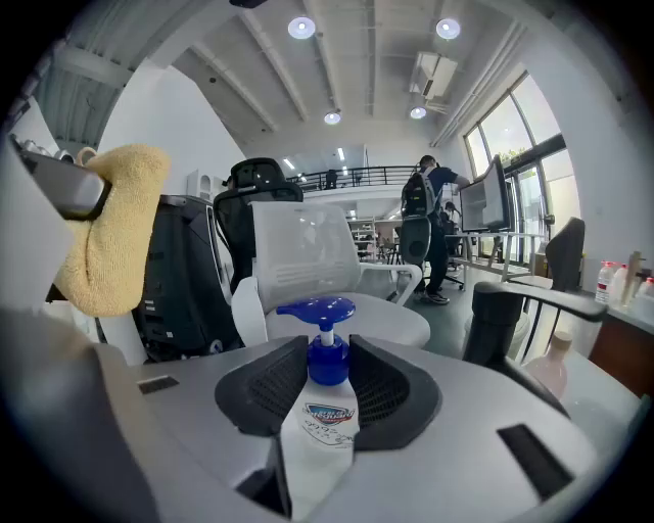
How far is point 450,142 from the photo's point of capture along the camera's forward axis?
3870mm

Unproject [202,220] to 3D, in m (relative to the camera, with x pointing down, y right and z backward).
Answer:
(-0.256, -0.789, -0.805)

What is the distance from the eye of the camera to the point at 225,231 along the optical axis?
2.511 feet

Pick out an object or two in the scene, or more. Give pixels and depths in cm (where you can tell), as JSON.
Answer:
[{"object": "soap dispenser", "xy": [324, 410]}, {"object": "white office chair", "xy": [308, 267], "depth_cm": 65.1}, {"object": "cloth", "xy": [110, 230]}]

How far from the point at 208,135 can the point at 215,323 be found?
118.07 inches

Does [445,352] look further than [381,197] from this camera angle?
No

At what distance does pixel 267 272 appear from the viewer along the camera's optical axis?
1.769 feet

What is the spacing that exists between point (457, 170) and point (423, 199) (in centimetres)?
522.5

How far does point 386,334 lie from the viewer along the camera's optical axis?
0.383m

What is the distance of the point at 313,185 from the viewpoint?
5.630 m

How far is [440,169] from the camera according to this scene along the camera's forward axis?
1140 mm

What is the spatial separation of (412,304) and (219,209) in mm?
1819

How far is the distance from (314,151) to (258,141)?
2.248m

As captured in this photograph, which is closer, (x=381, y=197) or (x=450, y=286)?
(x=450, y=286)

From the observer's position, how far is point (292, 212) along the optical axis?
66.9 centimetres

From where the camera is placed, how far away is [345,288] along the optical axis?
0.748 m

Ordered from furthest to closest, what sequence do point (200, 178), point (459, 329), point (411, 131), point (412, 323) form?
point (411, 131) → point (200, 178) → point (459, 329) → point (412, 323)

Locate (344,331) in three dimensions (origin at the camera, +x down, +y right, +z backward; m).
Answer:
(0.202, 0.049, -0.414)
